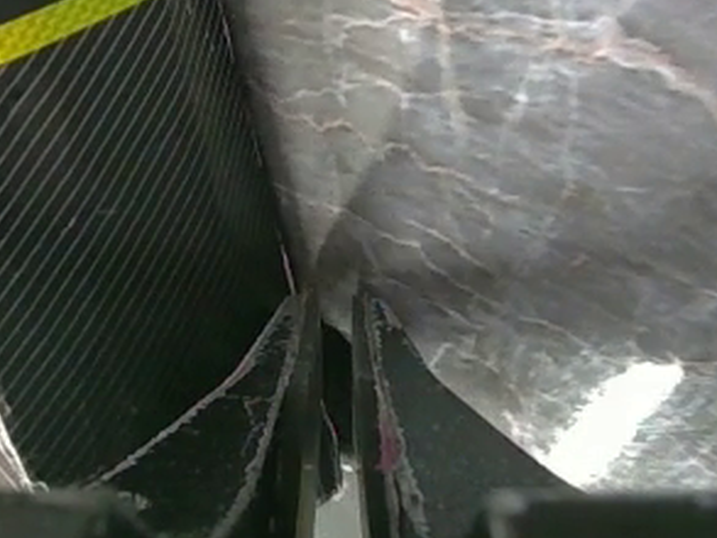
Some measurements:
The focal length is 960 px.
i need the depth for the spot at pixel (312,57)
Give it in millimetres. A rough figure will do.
Approx. 130 mm
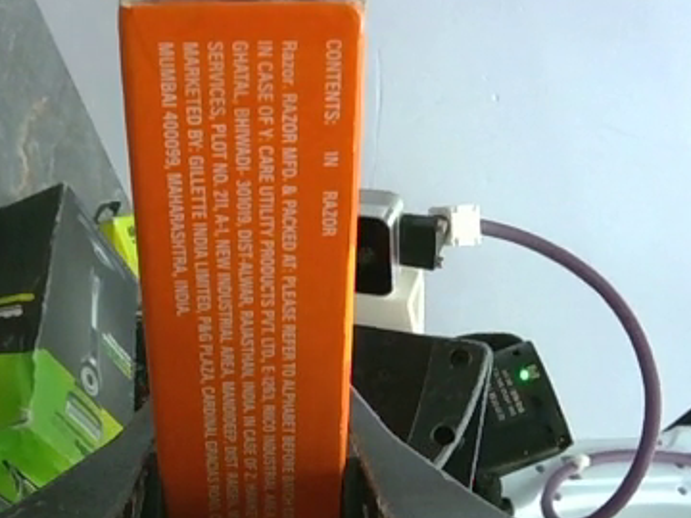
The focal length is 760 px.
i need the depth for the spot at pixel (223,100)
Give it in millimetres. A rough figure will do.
Approx. 76 mm
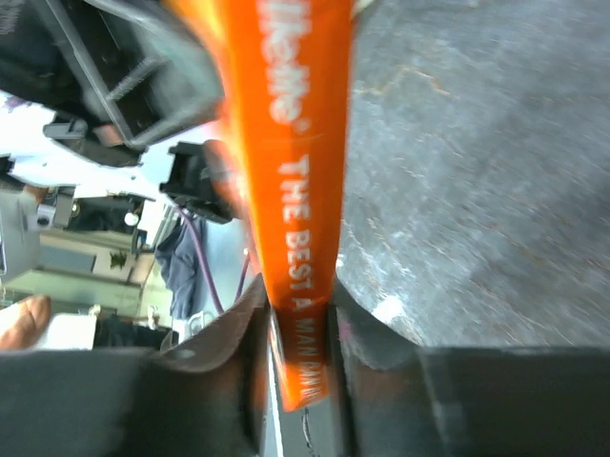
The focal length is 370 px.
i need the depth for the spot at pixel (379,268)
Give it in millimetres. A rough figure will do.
Approx. 316 mm
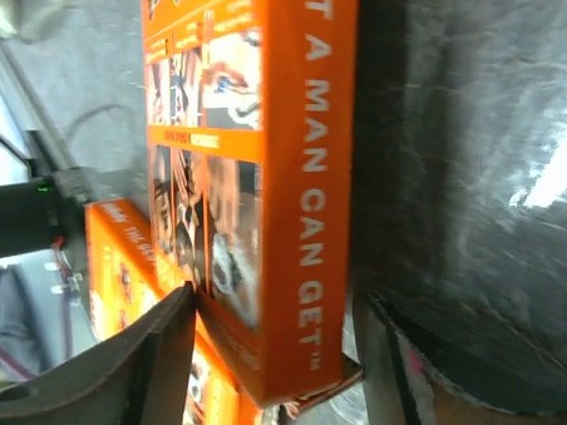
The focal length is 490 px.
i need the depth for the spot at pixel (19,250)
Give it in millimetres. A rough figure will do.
Approx. 415 mm
